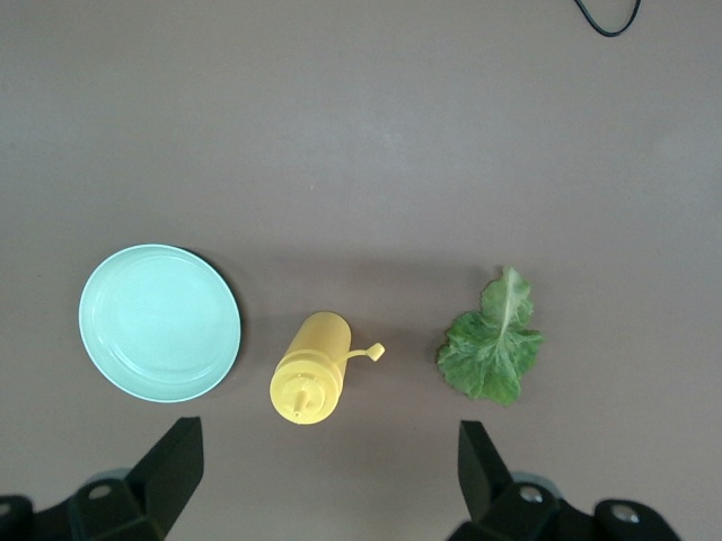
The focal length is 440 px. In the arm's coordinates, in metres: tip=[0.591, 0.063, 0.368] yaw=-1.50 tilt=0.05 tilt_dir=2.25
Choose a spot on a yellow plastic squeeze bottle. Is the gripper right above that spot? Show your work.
Yellow plastic squeeze bottle: at (307, 383)
Where the gripper would land: (363, 278)
Gap right in the image ≈ -0.043 m
Gap up in the image ≈ -0.062 m
Image right, in the arm's axes = (cos(yaw), sin(yaw)) = (cos(-1.50), sin(-1.50)) = (0.071, -0.997)
Image up, in the arm's axes = (-sin(yaw), cos(yaw)) = (0.997, 0.071)
Move = gap right × image right + gap up × image up = -0.043 × (0.071, -0.997) + (-0.062) × (0.997, 0.071) = (-0.065, 0.038) m
New position = tip + move = (0.591, 0.063) + (-0.065, 0.038) = (0.526, 0.101) m
Length of the move = √((-0.065)² + 0.038²) = 0.075 m
Lined up (within 0.02 m)? 0.075 ≥ 0.02, so no
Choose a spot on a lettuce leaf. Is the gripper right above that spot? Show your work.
Lettuce leaf: at (490, 348)
Where the gripper would land: (363, 278)
Gap right in the image ≈ 0.151 m
Gap up in the image ≈ -0.084 m
Image right, in the arm's axes = (cos(yaw), sin(yaw)) = (cos(-1.50), sin(-1.50)) = (0.071, -0.997)
Image up, in the arm's axes = (-sin(yaw), cos(yaw)) = (0.997, 0.071)
Move = gap right × image right + gap up × image up = 0.151 × (0.071, -0.997) + (-0.084) × (0.997, 0.071) = (-0.073, -0.157) m
New position = tip + move = (0.591, 0.063) + (-0.073, -0.157) = (0.518, -0.094) m
Length of the move = √((-0.073)² + (-0.157)²) = 0.173 m
Lined up (within 0.02 m)? 0.173 ≥ 0.02, so no
